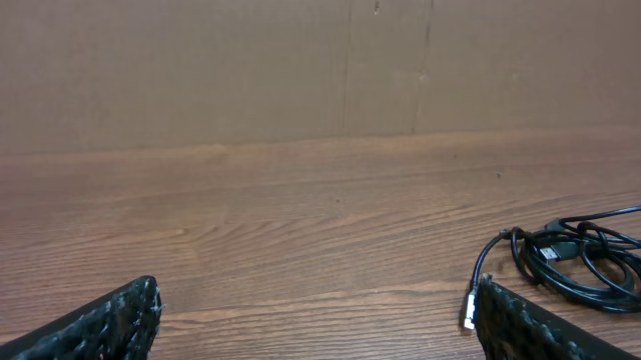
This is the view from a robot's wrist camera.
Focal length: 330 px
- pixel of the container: Not in view
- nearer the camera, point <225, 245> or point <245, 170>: Point <225, 245>
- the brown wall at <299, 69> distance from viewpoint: 57.1 cm
